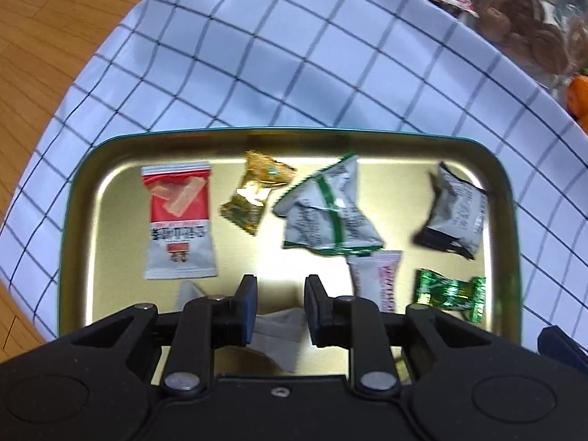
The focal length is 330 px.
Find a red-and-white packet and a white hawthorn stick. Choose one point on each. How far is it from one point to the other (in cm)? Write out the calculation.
Red-and-white packet: at (180, 221), depth ≈ 21.5 cm
White hawthorn stick: at (376, 279), depth ≈ 20.4 cm
Difference in the image plane ≈ 13.3 cm
Depth difference = 21.5 - 20.4 = 1.1 cm
Total distance = sqrt(difference in the image plane^2 + depth difference^2) = sqrt(13.3^2 + 1.1^2) = 13.3 cm
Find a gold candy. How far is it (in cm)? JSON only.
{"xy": [256, 191], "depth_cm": 22.1}
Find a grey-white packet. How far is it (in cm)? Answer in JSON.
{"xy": [278, 329], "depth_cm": 19.8}
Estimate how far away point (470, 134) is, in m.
0.227
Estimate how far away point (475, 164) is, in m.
0.221
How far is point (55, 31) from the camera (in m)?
0.657
